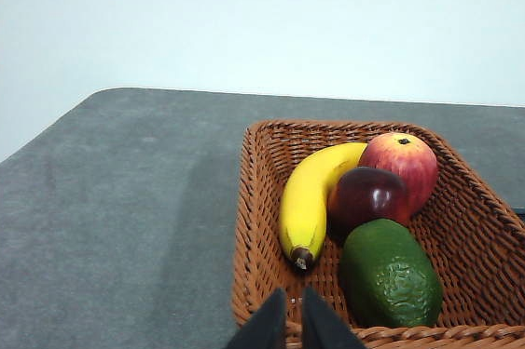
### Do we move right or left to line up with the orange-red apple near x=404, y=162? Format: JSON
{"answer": "right"}

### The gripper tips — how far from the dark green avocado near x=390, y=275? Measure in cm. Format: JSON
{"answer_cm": 13.4}

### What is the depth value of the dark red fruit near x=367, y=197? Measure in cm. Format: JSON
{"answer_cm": 31.2}

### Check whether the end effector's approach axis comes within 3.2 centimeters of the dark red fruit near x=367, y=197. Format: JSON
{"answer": false}

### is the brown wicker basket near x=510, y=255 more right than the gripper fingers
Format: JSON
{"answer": true}

